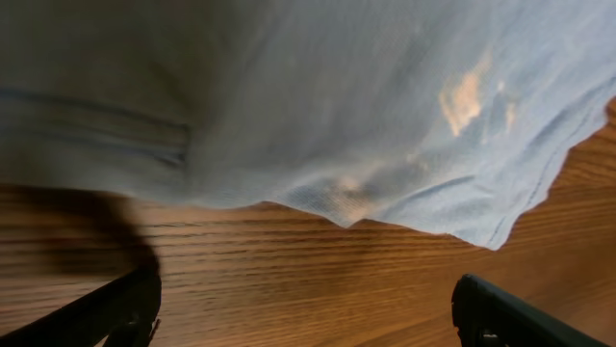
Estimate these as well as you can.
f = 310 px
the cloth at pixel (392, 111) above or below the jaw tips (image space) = above
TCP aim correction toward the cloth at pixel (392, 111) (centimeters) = 2.8 right, 4.5 up
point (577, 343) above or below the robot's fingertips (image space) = below
